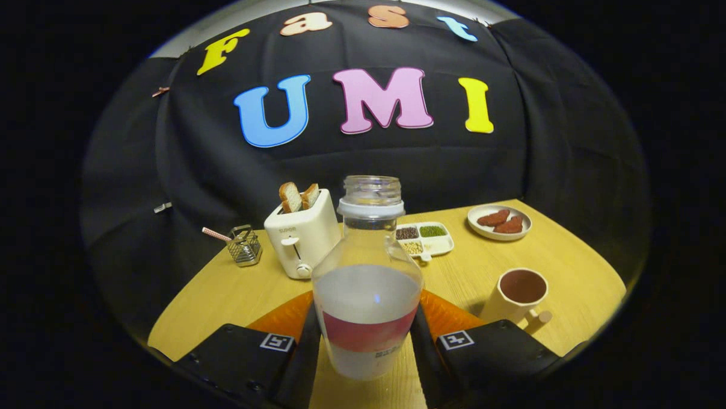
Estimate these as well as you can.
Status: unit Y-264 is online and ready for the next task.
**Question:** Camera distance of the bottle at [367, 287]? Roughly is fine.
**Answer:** 77 mm.

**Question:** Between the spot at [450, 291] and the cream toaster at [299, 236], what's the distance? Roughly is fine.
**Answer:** 299 mm.

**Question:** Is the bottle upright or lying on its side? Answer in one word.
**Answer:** Upright

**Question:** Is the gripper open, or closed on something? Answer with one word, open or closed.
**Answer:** Closed

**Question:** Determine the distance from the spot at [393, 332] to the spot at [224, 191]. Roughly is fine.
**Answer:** 839 mm.

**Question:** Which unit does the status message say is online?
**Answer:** The unit that is online is Y-264.

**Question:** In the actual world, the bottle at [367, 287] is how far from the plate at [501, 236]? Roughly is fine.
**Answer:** 472 mm.

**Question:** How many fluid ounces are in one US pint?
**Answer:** 16 US fluid ounces

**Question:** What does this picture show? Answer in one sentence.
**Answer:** A gripper holds a clear bottle over a wooden table with a toaster, a mug and dishes of food, in front of a black cloth with colourful letters.

